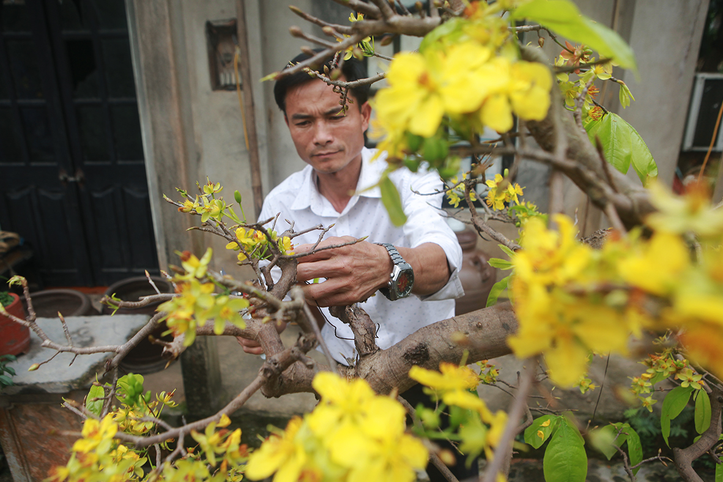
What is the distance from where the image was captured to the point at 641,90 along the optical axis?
10.7ft

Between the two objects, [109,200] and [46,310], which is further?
[109,200]

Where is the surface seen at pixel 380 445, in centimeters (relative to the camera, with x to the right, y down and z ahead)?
(2, 18, 35)

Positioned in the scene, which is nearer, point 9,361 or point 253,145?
point 9,361

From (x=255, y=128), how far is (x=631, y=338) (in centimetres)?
334

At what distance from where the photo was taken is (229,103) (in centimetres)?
356

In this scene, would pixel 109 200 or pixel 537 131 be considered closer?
pixel 537 131

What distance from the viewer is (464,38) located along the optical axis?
0.45 metres

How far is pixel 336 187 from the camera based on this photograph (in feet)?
6.89

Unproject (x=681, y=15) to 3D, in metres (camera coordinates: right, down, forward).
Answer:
(2.46, -1.74, 3.10)

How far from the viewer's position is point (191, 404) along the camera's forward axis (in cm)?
270

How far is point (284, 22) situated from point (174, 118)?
166cm

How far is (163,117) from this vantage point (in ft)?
7.73

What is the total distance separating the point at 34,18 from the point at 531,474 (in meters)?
5.44

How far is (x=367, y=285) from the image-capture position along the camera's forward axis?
1226 mm

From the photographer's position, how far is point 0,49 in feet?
12.4

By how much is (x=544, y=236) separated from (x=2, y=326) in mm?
2592

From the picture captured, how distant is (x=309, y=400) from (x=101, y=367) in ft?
4.34

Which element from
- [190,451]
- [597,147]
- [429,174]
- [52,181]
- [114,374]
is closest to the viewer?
[597,147]

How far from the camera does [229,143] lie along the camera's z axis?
142 inches

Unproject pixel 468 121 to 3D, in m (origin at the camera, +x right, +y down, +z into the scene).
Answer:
(0.11, -0.12, 0.41)

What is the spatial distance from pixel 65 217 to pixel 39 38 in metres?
1.72

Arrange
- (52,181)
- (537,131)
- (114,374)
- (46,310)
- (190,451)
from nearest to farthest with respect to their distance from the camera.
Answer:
1. (537,131)
2. (190,451)
3. (114,374)
4. (46,310)
5. (52,181)
